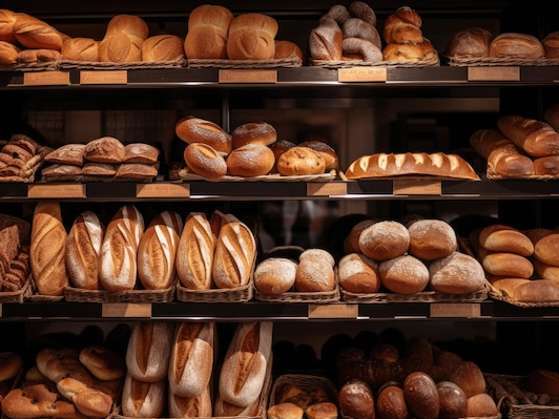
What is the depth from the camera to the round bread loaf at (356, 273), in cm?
271.1
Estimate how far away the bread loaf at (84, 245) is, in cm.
275.8
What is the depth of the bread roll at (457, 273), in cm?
264.6
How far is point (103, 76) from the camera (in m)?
2.660
